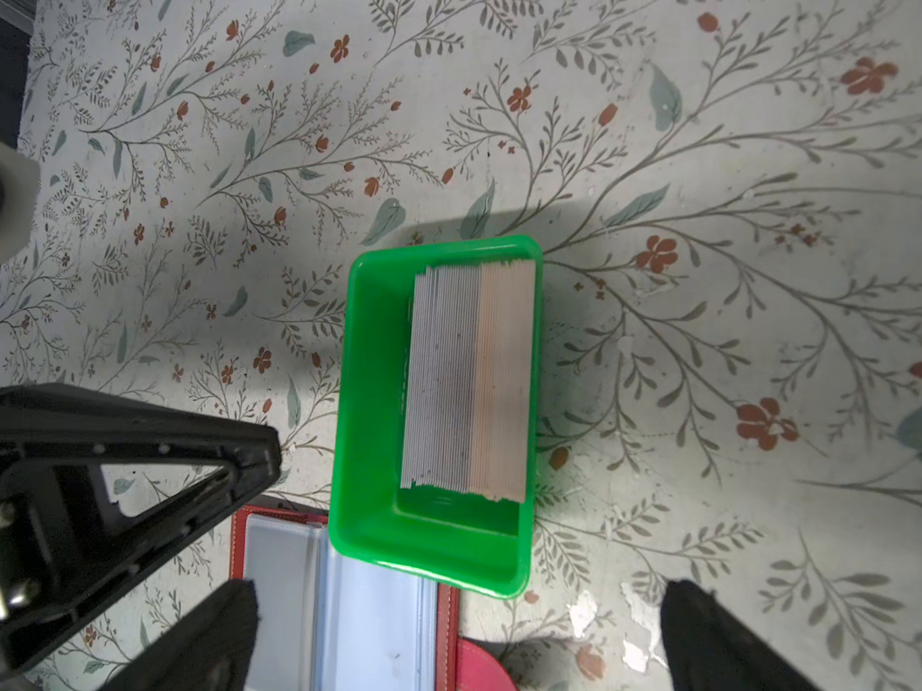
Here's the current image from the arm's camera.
Prompt: gripper-frame offset to the credit cards seen at 470,381?
Response: right: 0.5 centimetres; up: 0.8 centimetres; forward: 8.2 centimetres

